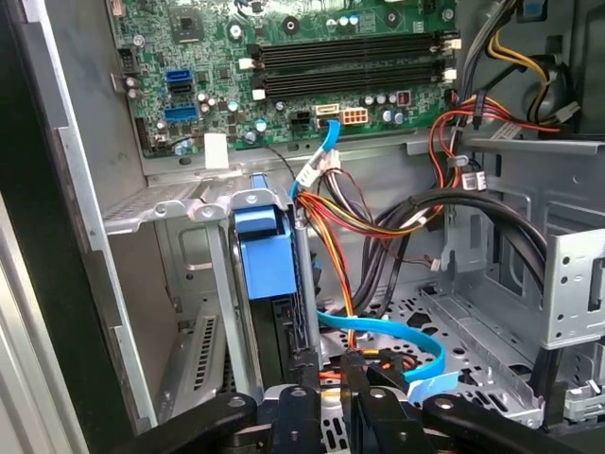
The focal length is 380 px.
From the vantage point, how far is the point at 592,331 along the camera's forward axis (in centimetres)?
19.4

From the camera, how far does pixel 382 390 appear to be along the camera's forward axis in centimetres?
11.6

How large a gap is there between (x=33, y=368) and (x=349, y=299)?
0.614 ft

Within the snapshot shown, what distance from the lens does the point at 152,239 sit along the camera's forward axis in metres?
0.297

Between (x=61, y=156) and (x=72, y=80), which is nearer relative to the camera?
(x=61, y=156)

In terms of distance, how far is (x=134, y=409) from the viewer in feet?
0.525

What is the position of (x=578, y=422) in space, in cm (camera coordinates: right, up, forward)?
(15.0, -10.4, 20.1)

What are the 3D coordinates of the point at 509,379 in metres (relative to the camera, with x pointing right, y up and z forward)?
(0.127, -0.091, 0.228)

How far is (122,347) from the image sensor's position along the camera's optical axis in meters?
0.154

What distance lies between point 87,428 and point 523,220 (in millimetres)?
249

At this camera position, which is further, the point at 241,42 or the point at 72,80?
the point at 241,42

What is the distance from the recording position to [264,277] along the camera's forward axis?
16.6 centimetres

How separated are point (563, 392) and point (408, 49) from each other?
0.248 meters

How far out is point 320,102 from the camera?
0.946 feet

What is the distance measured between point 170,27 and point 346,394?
0.265 metres

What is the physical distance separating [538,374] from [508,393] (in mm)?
21

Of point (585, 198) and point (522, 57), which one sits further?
point (522, 57)

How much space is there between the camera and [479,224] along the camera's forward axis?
0.287m

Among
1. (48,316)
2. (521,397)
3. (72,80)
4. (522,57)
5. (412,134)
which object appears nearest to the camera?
(48,316)

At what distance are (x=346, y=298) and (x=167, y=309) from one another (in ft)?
0.469

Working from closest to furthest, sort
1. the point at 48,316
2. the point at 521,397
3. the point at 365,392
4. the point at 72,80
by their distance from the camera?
the point at 365,392
the point at 48,316
the point at 72,80
the point at 521,397

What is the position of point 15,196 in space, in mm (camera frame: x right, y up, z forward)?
(-99, 12, 127)

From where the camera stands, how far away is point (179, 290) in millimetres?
326
